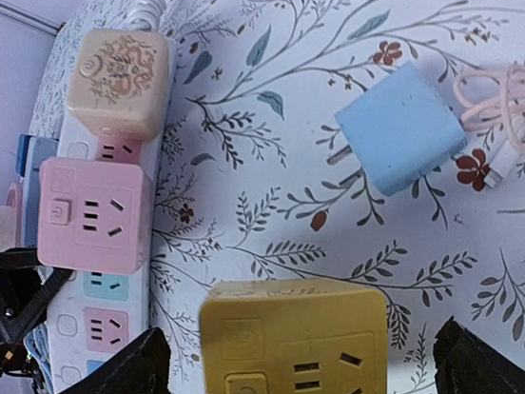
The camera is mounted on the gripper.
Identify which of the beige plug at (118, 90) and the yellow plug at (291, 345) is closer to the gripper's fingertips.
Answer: yellow plug
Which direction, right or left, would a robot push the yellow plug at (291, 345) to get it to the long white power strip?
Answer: left
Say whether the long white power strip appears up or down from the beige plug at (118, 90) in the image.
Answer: down
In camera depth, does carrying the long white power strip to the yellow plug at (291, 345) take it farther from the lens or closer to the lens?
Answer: closer
